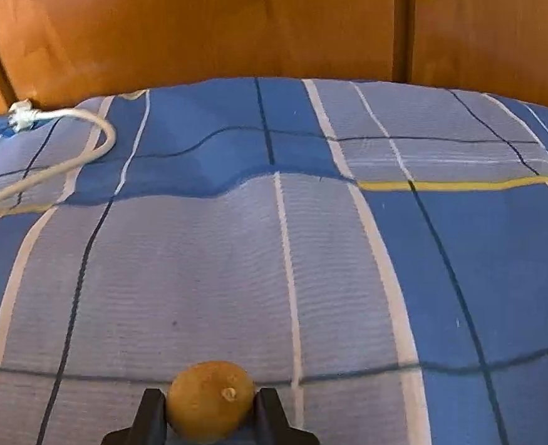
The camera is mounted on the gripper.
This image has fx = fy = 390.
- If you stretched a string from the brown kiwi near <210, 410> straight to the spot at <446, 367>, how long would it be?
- 3.4 inches
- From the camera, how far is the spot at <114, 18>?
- 11.2 inches
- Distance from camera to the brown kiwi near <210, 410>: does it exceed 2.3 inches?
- yep
